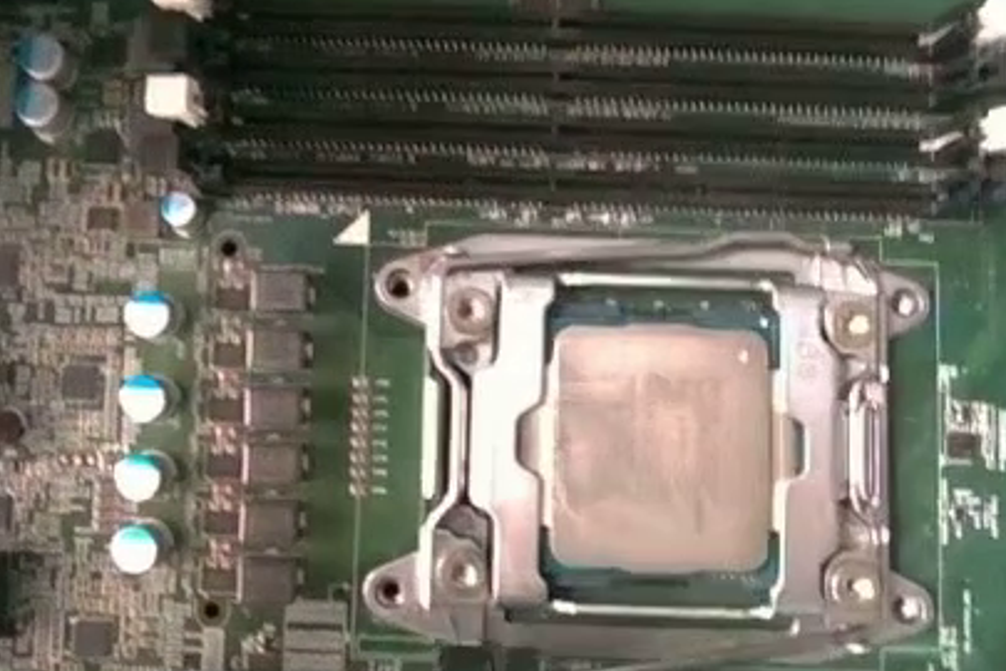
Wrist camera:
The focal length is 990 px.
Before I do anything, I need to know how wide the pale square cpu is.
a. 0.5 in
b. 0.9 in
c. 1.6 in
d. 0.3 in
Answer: c
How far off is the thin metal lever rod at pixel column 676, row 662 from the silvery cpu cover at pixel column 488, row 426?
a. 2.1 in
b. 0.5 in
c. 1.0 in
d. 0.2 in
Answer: a
